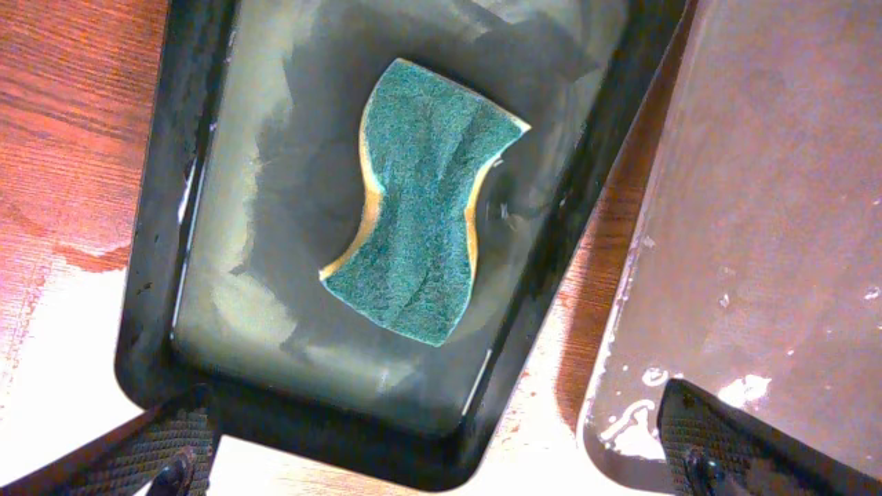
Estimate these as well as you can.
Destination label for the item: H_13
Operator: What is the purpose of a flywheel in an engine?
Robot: A flywheel stores rotational energy in order to keep the engine's speed steady.
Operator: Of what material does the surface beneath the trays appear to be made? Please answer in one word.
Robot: Wood
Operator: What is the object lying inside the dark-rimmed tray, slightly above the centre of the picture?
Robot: It is a sponge with a narrowed middle.
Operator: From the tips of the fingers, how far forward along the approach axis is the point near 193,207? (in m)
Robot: 0.145 m
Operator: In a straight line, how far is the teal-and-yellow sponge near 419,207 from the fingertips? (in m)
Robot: 0.123 m
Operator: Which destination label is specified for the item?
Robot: The specified destination label is H_13.
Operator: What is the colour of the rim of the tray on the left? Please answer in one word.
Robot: Black
